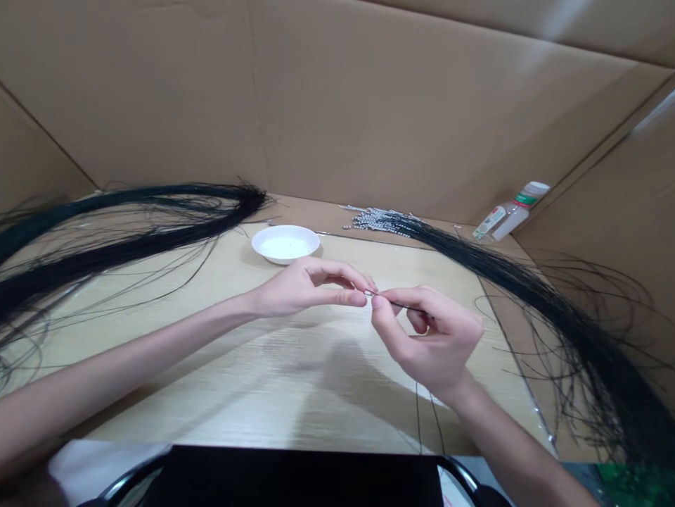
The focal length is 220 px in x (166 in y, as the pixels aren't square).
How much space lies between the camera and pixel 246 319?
0.728ft

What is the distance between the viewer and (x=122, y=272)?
386 mm

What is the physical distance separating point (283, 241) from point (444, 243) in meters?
0.383

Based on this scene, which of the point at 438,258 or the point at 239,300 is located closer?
the point at 239,300

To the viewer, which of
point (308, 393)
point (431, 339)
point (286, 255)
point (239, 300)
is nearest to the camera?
point (431, 339)

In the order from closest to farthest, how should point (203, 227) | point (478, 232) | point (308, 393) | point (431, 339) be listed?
point (431, 339)
point (308, 393)
point (203, 227)
point (478, 232)

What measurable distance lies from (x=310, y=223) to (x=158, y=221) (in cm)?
29.8

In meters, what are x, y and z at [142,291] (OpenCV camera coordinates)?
(-0.289, 0.076, 0.361)

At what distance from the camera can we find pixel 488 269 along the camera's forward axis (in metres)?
0.467

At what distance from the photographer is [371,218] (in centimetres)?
55.0

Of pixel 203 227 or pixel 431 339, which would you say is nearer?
pixel 431 339

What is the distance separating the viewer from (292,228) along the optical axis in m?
0.427

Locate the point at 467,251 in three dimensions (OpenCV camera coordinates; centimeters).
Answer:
(32.1, -0.7, 51.4)

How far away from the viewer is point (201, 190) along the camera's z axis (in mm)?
570

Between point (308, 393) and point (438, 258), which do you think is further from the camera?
point (438, 258)

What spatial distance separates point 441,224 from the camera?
0.625m

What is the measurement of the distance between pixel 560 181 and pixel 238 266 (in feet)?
2.445

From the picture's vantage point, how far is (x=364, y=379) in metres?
0.275

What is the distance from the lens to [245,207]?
545mm

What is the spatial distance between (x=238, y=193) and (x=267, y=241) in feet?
0.883

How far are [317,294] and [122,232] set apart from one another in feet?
1.486

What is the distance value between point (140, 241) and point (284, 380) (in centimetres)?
40.1

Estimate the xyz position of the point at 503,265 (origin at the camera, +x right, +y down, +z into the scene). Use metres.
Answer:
(0.389, 0.037, 0.482)
